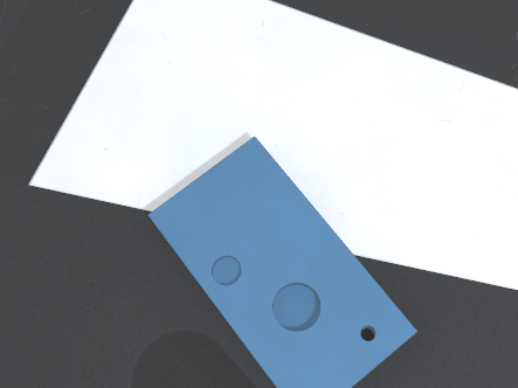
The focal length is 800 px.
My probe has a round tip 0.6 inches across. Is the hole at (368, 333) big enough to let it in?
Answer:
no
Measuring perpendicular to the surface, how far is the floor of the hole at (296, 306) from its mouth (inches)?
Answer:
0.3
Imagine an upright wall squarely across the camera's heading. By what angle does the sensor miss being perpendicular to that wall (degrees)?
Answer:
17
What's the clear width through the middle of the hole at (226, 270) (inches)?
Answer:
0.7
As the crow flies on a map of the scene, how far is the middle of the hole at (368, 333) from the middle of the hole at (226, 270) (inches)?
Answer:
3.5
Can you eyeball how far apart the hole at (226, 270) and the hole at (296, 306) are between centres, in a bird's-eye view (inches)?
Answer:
1.8
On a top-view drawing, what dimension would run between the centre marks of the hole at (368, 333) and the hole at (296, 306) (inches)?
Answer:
1.7
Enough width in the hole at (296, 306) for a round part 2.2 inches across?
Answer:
no
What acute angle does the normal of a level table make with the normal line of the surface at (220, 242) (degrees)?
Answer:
0
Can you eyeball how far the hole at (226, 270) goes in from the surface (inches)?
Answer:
0.2
